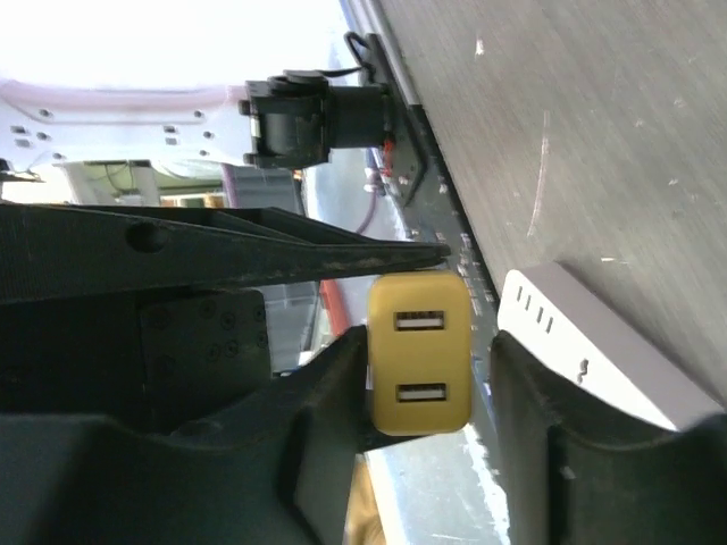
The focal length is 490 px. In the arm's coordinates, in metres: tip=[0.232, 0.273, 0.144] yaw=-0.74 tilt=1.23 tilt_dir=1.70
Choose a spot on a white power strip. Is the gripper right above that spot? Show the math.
White power strip: pixel (557, 318)
Going straight down, the gripper lands at: (716, 291)
Error right in the image ~ -0.071 m
Error up in the image ~ -0.028 m
Image right, in the arm's axes = (cos(yaw), sin(yaw)) = (cos(-0.74), sin(-0.74)) = (0.738, -0.674)
Image up, in the arm's axes = (-sin(yaw), cos(yaw)) = (0.674, 0.738)
Move = error right * image right + error up * image up = -0.071 * (0.738, -0.674) + (-0.028) * (0.674, 0.738) = (-0.071, 0.027) m
Goal = tip + move = (0.232, 0.273) + (-0.071, 0.027) = (0.161, 0.300) m
Length of the move = sqrt((-0.071)**2 + 0.027**2) = 0.076 m
Lined up (within 0.02 m)? 0.076 >= 0.02, so no
